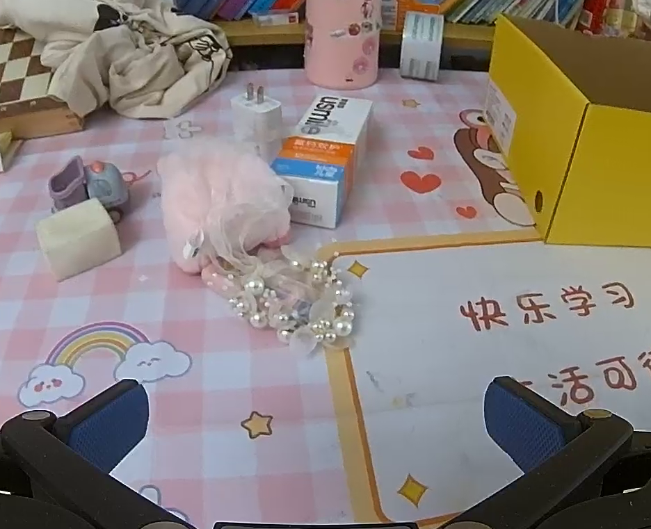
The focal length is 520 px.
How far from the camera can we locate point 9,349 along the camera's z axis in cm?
28.6

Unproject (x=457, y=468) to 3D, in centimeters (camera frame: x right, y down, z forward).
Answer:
(6.7, 10.3, 24.3)

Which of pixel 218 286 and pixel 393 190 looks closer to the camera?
pixel 218 286

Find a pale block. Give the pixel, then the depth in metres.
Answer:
[78, 238], 0.325 metres

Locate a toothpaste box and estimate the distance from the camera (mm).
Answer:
[327,157], 377 mm

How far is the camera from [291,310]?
30.3 centimetres

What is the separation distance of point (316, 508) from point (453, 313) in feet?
0.501

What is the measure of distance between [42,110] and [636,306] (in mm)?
557

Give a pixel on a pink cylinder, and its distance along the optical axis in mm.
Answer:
(343, 14), 512 mm

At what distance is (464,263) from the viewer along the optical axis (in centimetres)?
35.7

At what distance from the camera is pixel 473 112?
54.1 centimetres

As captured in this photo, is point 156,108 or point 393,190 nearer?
point 393,190

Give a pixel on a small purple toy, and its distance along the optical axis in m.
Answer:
(91, 188), 0.358 m

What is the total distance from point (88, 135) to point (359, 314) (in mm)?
355

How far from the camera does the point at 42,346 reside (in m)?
0.290

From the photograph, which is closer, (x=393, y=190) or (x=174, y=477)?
(x=174, y=477)

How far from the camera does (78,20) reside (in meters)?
0.447

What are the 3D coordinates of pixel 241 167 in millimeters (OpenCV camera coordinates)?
(-51, -59, 311)

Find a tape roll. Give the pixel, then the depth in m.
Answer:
[423,46], 0.552 m

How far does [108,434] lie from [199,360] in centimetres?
17.8

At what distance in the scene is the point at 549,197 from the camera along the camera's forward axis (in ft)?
1.193

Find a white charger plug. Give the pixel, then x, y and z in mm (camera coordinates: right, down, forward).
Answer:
[256,117], at (-57, -123, 419)

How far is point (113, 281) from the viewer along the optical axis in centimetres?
33.4
